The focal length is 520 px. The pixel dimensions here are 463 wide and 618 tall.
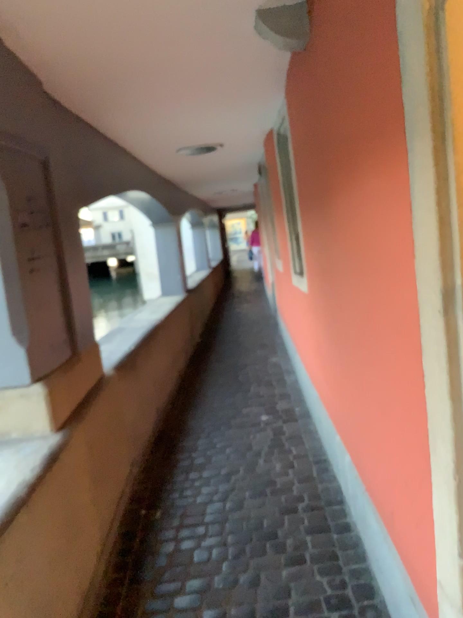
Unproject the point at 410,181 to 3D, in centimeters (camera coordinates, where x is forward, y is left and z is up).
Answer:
(105, -36, 24)

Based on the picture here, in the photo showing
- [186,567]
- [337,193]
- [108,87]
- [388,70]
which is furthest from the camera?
[108,87]

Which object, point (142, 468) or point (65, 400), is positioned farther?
point (142, 468)

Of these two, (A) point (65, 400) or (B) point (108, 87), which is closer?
(A) point (65, 400)

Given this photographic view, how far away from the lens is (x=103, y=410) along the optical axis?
256 cm

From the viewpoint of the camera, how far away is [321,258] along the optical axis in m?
2.33

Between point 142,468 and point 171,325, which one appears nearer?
point 142,468

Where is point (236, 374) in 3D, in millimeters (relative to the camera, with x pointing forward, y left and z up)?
(4809, -55, -666)

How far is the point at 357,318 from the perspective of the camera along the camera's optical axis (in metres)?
1.73

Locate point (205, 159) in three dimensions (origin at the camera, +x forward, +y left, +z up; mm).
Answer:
(4617, 226, 1269)

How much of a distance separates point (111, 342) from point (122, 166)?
1253 millimetres

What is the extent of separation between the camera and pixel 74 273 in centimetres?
259

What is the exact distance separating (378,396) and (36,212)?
59.6 inches

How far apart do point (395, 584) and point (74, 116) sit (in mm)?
2568

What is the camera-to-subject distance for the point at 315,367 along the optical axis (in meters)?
3.02

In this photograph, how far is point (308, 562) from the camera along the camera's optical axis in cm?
208

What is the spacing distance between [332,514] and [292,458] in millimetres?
624

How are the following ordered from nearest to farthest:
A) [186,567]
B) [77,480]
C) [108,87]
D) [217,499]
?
[77,480], [186,567], [108,87], [217,499]

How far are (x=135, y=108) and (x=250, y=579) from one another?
7.56ft

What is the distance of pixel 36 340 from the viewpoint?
2.04 meters

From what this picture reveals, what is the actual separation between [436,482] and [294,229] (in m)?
2.74

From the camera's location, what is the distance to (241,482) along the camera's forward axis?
9.14ft

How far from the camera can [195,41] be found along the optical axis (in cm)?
204
